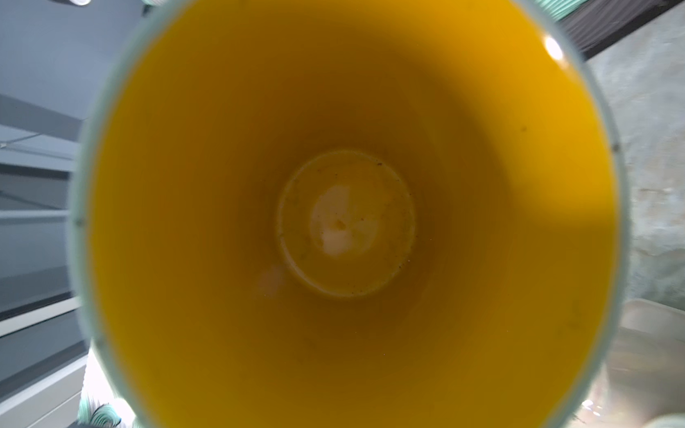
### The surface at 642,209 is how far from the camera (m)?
0.303 m

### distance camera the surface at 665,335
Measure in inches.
9.9 in

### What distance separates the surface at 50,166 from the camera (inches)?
84.4 in

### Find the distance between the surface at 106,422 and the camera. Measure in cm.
77.0 cm

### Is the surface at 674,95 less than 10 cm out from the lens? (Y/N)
N

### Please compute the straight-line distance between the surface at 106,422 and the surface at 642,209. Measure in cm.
120.6 cm

